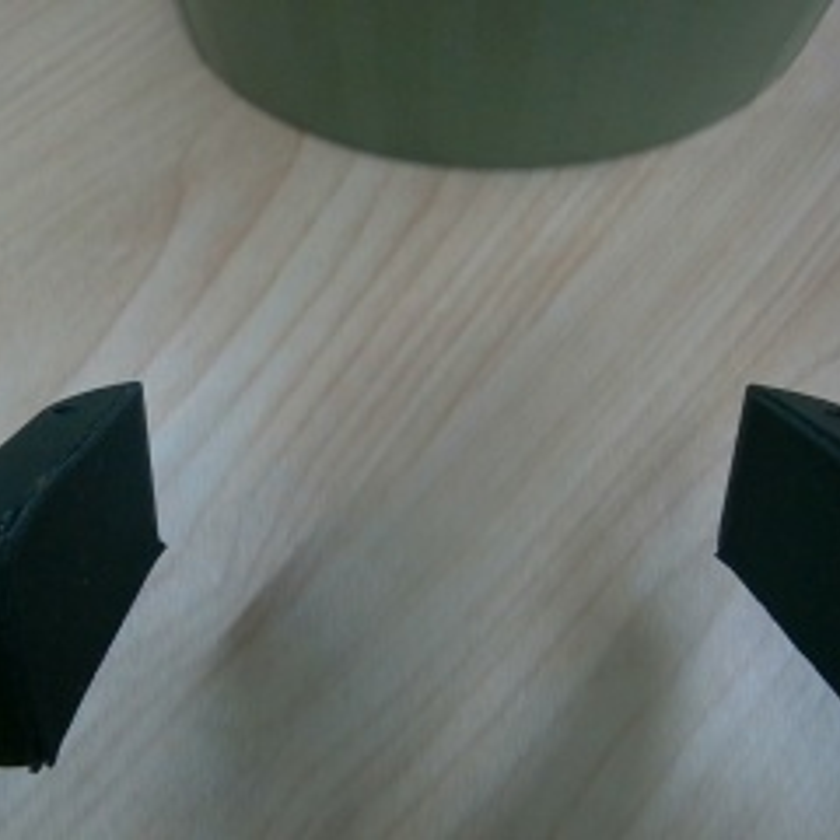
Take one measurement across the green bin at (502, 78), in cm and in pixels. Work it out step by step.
Real size ≈ 11.8 cm
Edge pixels: (229, 84), (768, 84)
Apparent size = 768 - 229 = 539 px
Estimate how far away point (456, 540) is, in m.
0.12
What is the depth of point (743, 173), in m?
0.16
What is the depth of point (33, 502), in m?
0.07
